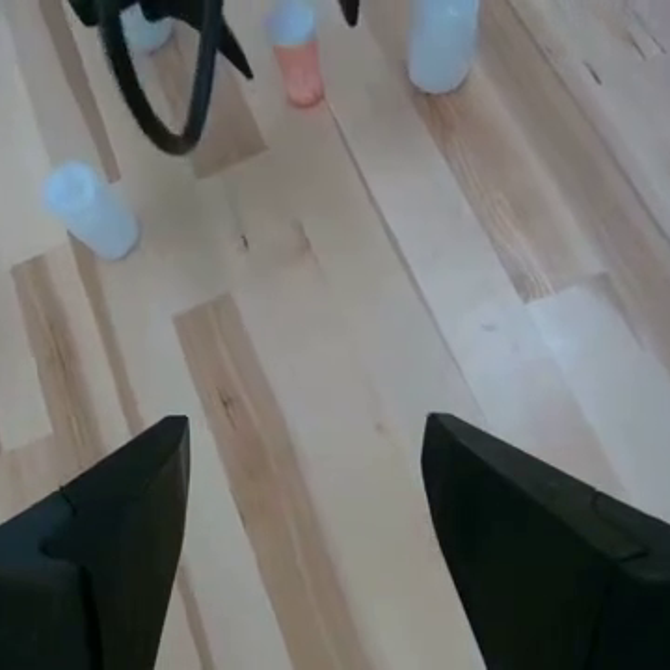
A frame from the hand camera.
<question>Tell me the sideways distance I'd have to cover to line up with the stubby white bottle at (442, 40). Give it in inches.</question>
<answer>3.4 in right, more or less.</answer>
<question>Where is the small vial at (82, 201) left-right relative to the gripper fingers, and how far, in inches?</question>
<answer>Close to 3.9 in left.</answer>
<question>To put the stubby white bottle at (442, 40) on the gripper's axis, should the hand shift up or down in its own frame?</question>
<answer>Move the gripper up.</answer>
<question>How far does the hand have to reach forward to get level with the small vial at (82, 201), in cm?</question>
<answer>22.0 cm in the pointing direction.</answer>
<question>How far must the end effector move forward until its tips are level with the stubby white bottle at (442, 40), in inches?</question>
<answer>That'd be 9.7 in.</answer>
